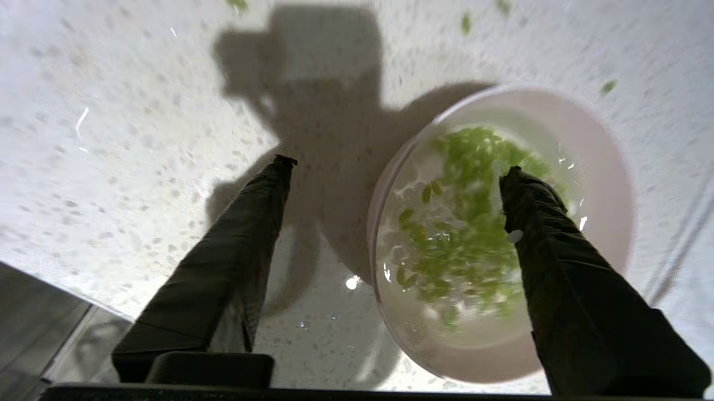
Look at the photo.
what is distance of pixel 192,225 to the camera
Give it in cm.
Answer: It's about 17.0 cm away.
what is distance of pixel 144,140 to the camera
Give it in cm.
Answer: It's about 15.8 cm away.
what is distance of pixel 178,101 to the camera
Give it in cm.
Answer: It's about 15.9 cm away.
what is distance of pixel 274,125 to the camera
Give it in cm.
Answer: It's about 17.4 cm away.
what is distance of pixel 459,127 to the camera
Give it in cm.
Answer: It's about 17.7 cm away.
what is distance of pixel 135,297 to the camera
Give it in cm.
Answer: It's about 16.7 cm away.
